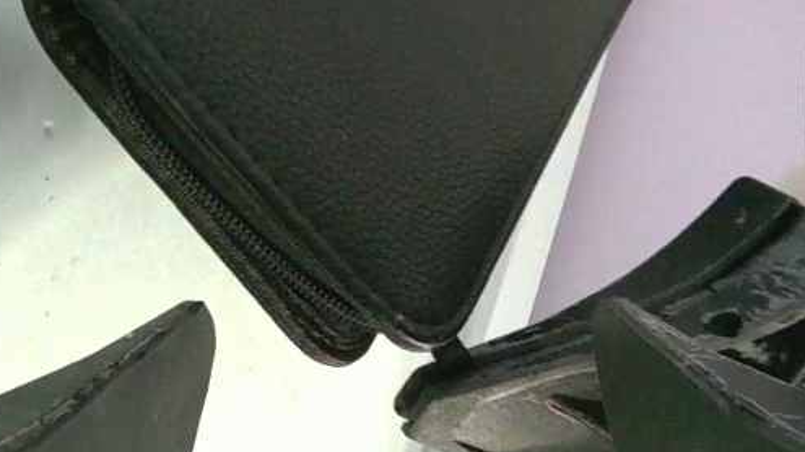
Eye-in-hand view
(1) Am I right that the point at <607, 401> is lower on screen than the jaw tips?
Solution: yes
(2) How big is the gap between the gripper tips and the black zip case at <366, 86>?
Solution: about 0.050 meters
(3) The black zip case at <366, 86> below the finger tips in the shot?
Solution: no
